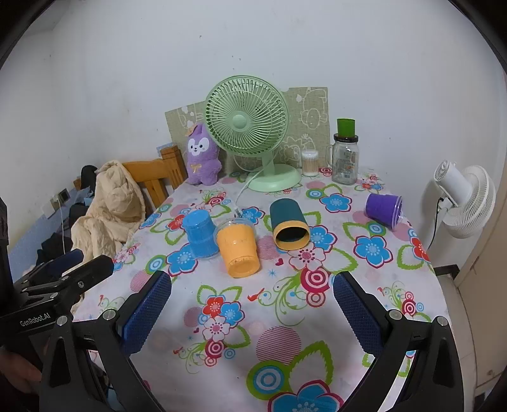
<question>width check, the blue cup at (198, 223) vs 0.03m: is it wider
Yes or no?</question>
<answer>yes</answer>
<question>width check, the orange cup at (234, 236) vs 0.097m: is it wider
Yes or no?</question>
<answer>no</answer>
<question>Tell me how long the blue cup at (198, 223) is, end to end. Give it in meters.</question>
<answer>approximately 0.092m</answer>
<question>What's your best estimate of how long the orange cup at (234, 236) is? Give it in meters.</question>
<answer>approximately 0.099m</answer>
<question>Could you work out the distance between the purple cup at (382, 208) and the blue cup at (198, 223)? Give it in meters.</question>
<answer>approximately 0.363m</answer>
